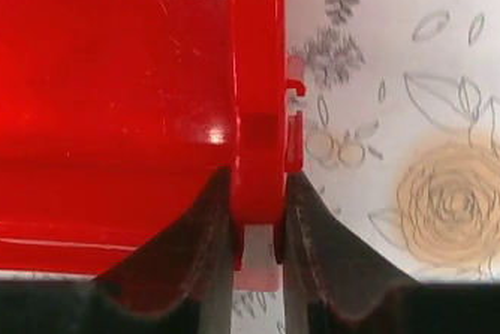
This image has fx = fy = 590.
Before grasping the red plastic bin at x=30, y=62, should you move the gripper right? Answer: no
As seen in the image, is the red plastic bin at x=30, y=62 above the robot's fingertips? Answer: yes
